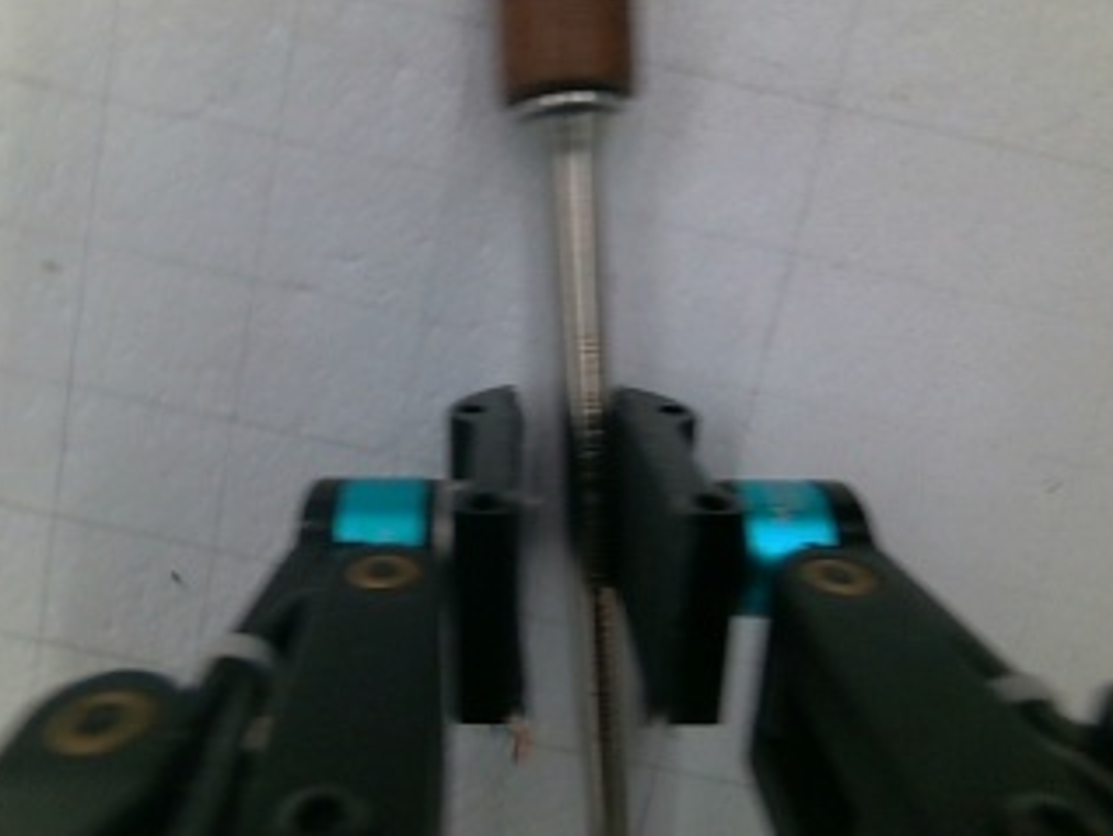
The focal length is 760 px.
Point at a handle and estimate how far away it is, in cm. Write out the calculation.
Pixel: (568, 33)
Edges: (505, 50), (628, 50)
Apparent span = 628 − 505 = 123 px
Actual span ≈ 1.4 cm
Depth = focal length × actual span / apparent span = 760 × 1.4 / 123 = 8.7 cm
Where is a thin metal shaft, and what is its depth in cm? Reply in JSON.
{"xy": [572, 124], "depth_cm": 9.4}
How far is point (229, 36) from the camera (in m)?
0.099
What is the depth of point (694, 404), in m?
0.107
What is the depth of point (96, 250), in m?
0.104
